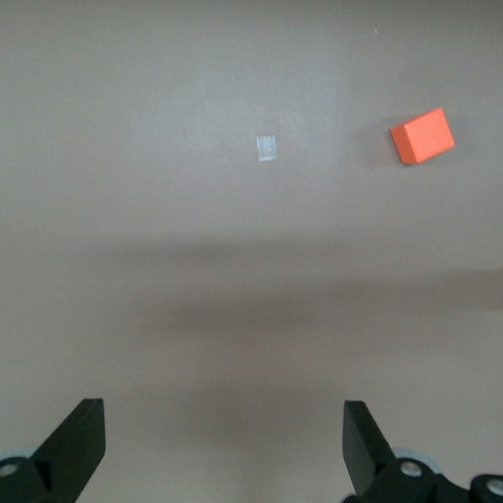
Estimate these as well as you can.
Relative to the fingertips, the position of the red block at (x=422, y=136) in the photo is higher.
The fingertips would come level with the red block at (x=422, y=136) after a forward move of 33.9 cm.
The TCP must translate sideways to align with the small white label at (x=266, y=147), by 3.0 cm right.
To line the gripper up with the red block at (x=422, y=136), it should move 21.7 cm right and 17.7 cm up.
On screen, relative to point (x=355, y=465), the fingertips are higher.
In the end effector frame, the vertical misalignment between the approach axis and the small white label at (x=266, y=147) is 17.0 cm up.
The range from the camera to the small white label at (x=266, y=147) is 52.2 cm.
